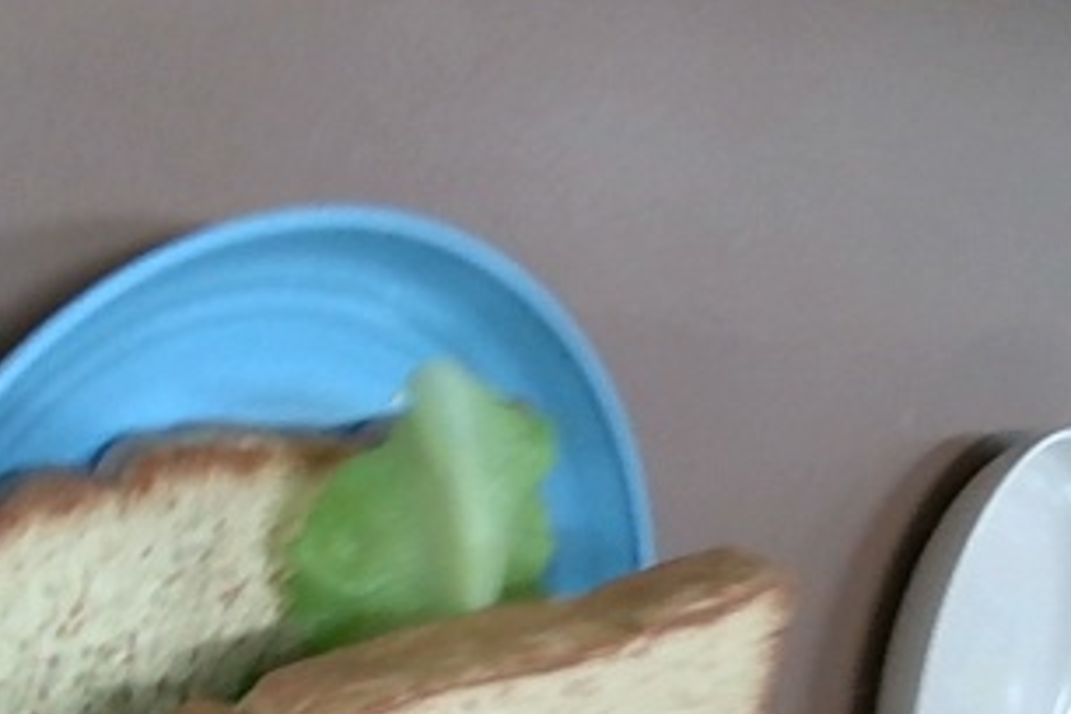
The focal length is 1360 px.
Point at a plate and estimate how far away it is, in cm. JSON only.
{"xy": [1020, 614], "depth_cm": 55.0}
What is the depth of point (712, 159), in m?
0.370
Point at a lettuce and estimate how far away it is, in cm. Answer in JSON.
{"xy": [428, 526], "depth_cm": 24.2}
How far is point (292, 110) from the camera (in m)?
0.271
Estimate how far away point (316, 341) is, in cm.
27.3
